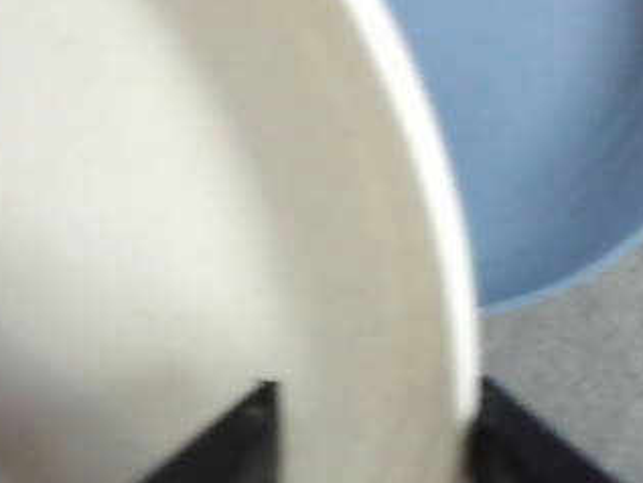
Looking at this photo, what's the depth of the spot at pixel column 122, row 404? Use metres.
Approximately 0.174m.

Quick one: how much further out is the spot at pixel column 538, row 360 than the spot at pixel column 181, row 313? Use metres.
0.147m farther.

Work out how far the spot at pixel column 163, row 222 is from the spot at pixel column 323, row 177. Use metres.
That's roughly 0.036m.

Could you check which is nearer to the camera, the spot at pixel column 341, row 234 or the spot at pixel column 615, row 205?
The spot at pixel column 341, row 234, by the look of it.

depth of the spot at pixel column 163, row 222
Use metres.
0.162m, roughly.

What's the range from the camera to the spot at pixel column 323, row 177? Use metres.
Around 0.140m.

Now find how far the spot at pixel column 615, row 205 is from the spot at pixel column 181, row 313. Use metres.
I get 0.119m.

